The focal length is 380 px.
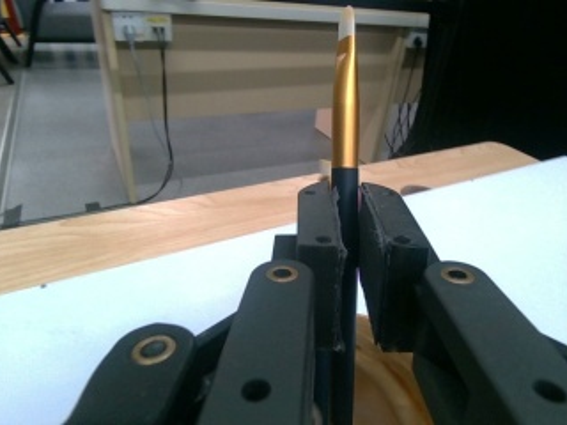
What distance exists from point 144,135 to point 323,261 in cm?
220.9

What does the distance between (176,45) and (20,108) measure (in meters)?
1.557

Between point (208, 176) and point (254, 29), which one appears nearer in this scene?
point (254, 29)

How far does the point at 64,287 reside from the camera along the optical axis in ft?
0.788

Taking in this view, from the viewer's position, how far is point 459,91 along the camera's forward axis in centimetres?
127.2

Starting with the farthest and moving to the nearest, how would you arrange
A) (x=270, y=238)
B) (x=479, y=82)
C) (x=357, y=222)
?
(x=479, y=82)
(x=270, y=238)
(x=357, y=222)

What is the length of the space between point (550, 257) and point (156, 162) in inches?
70.46

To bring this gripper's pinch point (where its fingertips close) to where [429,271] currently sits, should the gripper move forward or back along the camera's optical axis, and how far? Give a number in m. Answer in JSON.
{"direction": "back", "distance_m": 0.040}

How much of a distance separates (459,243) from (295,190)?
0.549 ft

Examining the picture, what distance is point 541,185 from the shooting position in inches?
16.18

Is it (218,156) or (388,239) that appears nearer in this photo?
(388,239)

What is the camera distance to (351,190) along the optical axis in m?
0.108

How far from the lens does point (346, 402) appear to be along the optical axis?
100 mm

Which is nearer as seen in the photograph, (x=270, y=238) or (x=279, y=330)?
(x=279, y=330)

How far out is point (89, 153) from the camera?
6.279ft

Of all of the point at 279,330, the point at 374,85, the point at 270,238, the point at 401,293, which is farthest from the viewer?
the point at 374,85

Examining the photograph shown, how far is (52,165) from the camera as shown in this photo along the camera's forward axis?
70.27 inches

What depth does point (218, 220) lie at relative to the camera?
34.3 centimetres

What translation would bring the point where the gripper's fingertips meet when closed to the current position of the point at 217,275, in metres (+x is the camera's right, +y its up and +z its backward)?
(-0.061, -0.035, -0.146)

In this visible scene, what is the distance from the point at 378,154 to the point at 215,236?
1691 millimetres

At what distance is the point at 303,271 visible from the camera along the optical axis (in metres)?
0.072

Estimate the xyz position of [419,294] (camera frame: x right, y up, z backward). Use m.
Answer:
(0.027, -0.017, -0.076)

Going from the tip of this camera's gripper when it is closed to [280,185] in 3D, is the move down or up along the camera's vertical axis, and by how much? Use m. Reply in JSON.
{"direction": "up", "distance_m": 0.035}

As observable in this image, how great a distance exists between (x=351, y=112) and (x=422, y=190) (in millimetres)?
324

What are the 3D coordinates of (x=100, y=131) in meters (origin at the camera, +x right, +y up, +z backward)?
(-0.995, 0.440, -2.139)

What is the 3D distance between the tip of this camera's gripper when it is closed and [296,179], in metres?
0.311

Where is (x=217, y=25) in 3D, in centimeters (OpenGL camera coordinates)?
(-22.4, 63.7, -131.5)
